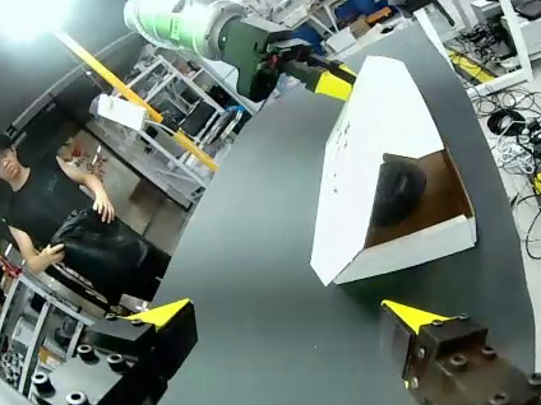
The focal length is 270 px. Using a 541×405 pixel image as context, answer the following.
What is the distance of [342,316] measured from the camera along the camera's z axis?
22.5 cm

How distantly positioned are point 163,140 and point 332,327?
3.366m

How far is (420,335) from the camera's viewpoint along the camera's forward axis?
0.072 m

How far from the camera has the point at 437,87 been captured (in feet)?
1.031

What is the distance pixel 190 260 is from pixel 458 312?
508 millimetres

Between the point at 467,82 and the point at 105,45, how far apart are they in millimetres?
4697

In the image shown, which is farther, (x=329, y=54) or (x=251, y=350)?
(x=329, y=54)

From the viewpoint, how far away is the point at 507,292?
0.127m

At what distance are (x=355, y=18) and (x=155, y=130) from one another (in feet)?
11.349

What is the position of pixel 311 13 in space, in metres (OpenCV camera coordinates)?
(0.609, -3.052, 3.517)

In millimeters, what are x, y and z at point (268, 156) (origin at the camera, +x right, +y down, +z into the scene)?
(-5, -104, 595)

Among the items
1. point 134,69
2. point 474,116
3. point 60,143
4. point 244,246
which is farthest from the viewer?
point 134,69

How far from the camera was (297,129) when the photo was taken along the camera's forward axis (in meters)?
0.568

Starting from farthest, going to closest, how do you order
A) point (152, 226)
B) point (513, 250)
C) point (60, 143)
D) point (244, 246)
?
point (152, 226), point (60, 143), point (244, 246), point (513, 250)

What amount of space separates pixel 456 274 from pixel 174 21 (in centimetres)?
43.9

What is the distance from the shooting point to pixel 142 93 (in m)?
3.022

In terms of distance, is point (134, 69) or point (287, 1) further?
point (287, 1)

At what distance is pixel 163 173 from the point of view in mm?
3387

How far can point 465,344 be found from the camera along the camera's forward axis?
5.9cm

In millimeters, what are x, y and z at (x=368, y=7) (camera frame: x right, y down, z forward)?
(1466, -3107, 3212)

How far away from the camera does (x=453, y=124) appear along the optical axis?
0.839ft

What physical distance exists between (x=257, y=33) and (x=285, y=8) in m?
4.961

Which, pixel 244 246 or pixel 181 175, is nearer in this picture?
pixel 244 246
